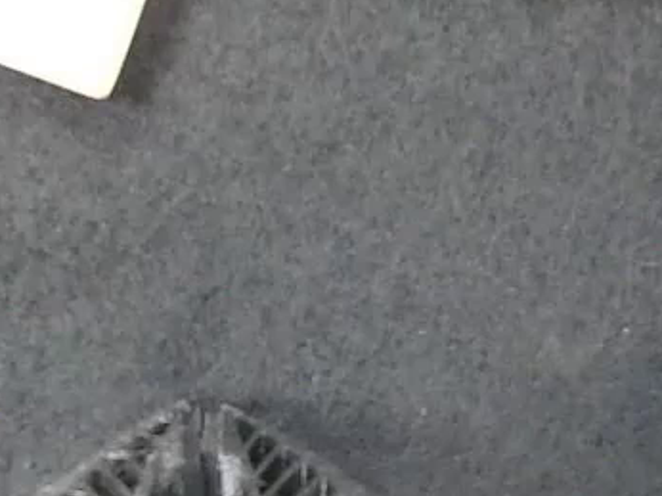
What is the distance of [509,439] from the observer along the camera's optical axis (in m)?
0.125

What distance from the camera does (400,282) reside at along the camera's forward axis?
4.71 inches

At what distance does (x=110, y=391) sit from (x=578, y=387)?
6.5 centimetres

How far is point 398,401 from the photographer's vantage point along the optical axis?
0.122 meters

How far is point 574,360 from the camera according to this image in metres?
0.125

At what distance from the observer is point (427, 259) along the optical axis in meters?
0.121

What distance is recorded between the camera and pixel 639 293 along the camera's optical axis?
12.9cm

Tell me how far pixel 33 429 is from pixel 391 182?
0.195ft

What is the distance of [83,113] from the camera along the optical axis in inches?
4.59

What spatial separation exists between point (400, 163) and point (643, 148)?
0.120ft

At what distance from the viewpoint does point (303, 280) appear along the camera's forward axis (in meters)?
0.121

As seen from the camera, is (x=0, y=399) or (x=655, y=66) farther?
(x=655, y=66)

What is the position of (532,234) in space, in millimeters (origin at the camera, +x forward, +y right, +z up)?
(126, 28, 2)

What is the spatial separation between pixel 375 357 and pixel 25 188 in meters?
0.053

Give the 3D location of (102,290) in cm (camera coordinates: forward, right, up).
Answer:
(11.5, -3.1, -0.6)

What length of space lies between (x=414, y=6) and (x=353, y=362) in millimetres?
50

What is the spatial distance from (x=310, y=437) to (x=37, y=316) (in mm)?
41

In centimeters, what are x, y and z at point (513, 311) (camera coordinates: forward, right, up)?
(12.3, 2.5, -0.9)

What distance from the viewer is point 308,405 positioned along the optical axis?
119 millimetres
